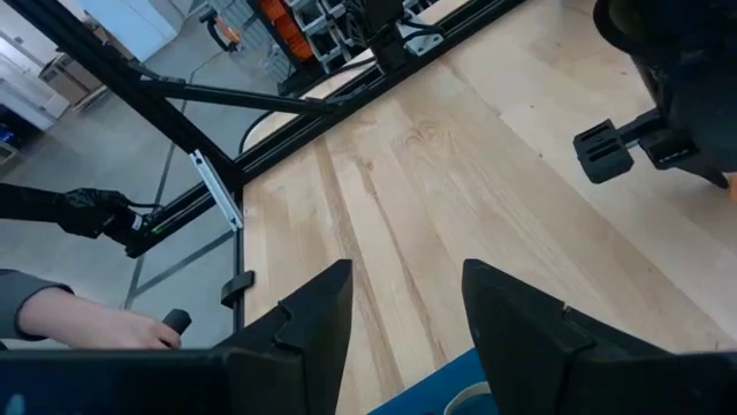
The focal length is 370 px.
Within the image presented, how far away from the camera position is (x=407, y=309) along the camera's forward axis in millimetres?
384

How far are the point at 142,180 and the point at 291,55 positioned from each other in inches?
72.15

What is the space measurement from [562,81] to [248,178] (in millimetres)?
532

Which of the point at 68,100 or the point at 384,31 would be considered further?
the point at 68,100

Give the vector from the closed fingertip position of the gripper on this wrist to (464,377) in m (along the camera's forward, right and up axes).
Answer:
(0.171, 0.061, -0.108)

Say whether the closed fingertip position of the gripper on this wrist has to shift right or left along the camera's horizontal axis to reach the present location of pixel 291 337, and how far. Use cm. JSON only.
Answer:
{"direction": "left", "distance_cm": 2.3}

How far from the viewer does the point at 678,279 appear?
283 millimetres

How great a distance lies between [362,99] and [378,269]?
337mm

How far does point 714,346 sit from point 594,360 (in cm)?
29.3

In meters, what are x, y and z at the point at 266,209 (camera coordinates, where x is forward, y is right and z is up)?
(0.618, -0.172, 0.001)

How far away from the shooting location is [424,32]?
0.62 meters

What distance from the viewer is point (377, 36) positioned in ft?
1.94

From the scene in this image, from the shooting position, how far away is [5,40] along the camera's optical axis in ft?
15.09

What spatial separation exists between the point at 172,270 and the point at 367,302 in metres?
2.17

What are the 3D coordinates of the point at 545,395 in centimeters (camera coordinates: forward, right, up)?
(6.5, 3.1, -3.3)

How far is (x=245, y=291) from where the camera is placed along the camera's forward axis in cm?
52.4

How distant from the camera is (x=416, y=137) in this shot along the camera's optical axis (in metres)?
0.54

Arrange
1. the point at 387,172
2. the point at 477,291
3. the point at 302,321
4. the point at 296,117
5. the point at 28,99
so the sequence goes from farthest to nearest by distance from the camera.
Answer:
the point at 28,99 → the point at 296,117 → the point at 387,172 → the point at 477,291 → the point at 302,321

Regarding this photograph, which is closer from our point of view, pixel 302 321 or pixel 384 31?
pixel 302 321

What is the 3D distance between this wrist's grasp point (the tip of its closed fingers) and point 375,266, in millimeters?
330

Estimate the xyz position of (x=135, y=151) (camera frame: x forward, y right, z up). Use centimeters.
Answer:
(377.7, -240.5, 59.7)

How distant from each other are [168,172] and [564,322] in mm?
3459

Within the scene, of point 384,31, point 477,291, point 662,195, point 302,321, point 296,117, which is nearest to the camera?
point 302,321

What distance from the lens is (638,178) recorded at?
13.54 inches

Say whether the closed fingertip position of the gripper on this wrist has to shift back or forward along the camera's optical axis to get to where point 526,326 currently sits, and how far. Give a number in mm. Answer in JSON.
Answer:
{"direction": "back", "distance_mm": 39}

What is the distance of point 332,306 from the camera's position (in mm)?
75

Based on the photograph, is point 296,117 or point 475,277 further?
point 296,117
